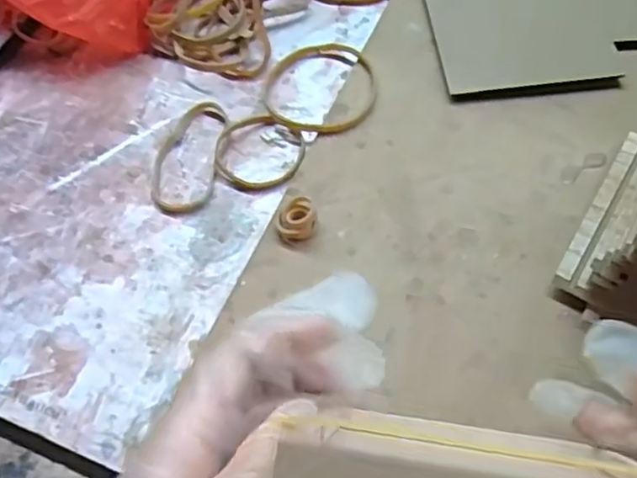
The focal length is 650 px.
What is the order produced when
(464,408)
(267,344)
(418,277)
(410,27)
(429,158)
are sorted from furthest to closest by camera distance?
(410,27) > (429,158) > (418,277) > (464,408) > (267,344)

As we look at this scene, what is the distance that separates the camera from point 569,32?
399 millimetres

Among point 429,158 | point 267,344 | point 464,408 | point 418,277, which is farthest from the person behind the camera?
point 429,158

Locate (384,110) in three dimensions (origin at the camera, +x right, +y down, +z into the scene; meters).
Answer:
(0.039, -0.075, 0.376)

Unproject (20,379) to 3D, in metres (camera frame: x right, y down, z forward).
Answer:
(-0.143, 0.067, 0.315)

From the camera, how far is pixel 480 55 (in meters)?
0.392

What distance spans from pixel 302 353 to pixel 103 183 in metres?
0.183

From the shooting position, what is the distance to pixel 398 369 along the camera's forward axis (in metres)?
0.306

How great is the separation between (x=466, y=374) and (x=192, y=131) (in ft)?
0.683

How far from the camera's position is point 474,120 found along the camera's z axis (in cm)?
37.4

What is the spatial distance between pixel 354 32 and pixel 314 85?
0.050 metres

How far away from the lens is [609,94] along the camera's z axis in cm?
37.8

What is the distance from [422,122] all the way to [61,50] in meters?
0.238

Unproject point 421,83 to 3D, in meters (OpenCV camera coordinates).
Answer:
(0.061, -0.093, 0.384)

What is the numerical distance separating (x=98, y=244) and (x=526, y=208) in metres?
0.230

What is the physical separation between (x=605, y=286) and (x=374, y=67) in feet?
0.610

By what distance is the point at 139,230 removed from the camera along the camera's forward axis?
1.152 feet

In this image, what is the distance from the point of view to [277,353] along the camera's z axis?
23.2 cm

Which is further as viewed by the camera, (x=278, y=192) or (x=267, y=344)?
(x=278, y=192)

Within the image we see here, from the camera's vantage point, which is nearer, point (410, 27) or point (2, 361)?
point (2, 361)

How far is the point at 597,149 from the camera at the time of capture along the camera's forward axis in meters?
0.362

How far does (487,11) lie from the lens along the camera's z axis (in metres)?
0.409

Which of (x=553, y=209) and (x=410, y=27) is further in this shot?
(x=410, y=27)
